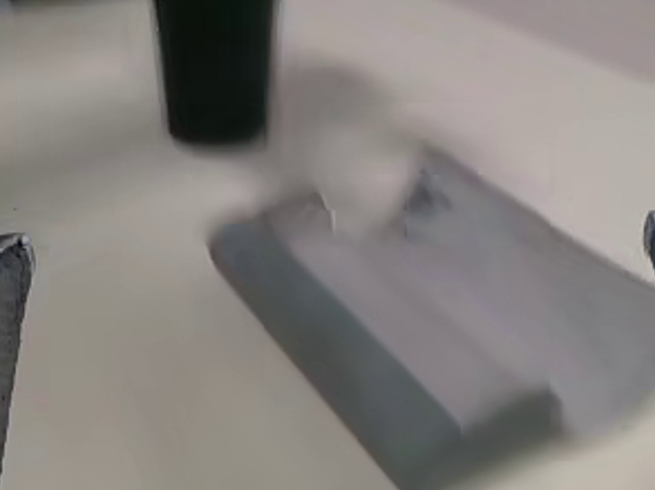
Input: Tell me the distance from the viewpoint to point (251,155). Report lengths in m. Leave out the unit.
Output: 0.482
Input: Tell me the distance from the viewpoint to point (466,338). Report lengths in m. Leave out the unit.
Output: 0.344
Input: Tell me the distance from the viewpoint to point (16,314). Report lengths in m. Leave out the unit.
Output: 0.093
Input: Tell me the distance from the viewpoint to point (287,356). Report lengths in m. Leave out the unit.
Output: 0.334
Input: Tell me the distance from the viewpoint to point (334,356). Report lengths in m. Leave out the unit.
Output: 0.302
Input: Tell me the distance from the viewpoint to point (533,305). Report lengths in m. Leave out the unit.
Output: 0.367
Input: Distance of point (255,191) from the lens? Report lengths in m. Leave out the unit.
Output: 0.443
